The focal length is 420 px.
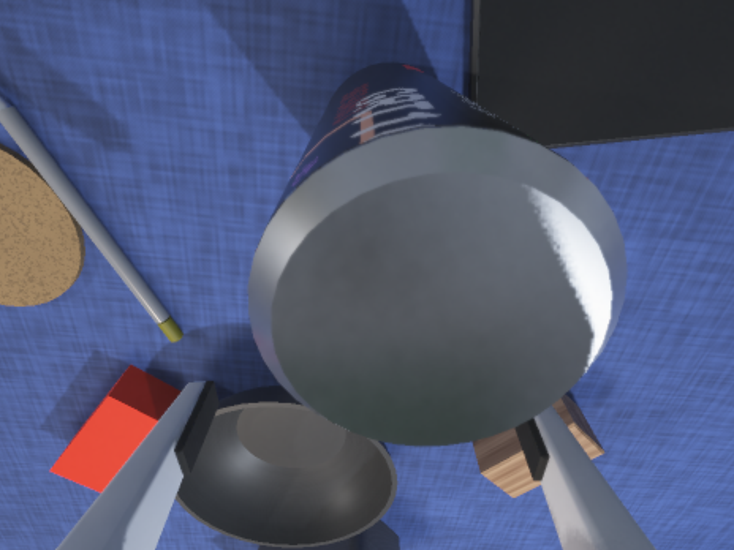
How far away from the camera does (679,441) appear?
269 mm

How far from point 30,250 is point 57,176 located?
0.045 metres

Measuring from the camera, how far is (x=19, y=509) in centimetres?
30.3

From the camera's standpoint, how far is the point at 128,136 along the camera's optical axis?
0.173 meters

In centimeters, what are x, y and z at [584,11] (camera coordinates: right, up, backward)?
(7.5, 9.1, -14.6)

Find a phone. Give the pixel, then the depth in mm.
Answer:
(619, 52), 152 mm

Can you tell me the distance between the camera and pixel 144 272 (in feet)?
0.673

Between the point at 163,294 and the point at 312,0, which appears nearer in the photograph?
the point at 312,0

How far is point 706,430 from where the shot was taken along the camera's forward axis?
0.264m

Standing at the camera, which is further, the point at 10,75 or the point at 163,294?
the point at 163,294

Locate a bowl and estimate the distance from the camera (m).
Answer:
(285, 474), 0.273 m

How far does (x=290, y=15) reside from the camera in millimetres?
152

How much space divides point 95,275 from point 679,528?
0.427 m

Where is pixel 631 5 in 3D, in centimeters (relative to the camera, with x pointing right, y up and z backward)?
(9.0, 9.2, -14.5)

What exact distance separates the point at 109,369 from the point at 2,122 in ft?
0.443

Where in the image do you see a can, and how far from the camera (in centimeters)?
[432,267], 5.2 centimeters

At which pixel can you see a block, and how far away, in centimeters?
(116, 429), 22.6 centimeters

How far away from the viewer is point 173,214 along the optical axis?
0.190 metres

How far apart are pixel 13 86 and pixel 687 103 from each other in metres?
0.260

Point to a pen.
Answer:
(78, 207)

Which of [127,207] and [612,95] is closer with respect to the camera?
[612,95]

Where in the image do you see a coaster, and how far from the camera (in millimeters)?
(10,228), 189 millimeters

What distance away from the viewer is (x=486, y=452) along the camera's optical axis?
0.788ft
